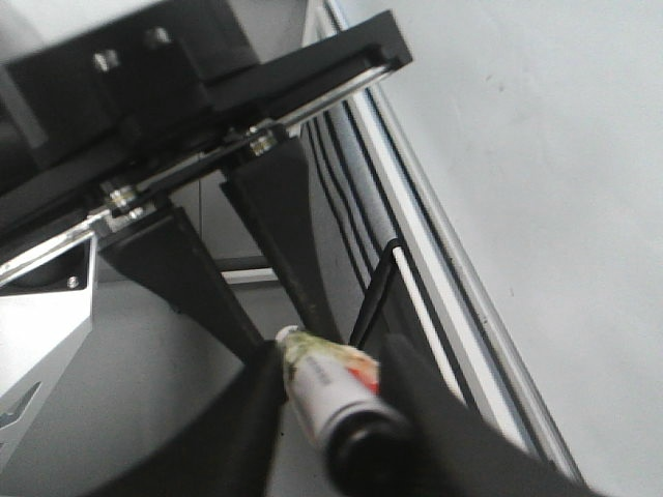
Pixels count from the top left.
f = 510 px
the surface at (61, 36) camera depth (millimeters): 121
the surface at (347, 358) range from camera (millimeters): 130
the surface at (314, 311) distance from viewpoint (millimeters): 156
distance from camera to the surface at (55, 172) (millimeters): 123
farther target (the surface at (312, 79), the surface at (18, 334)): surface at (18, 334)
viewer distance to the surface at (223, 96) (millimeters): 131
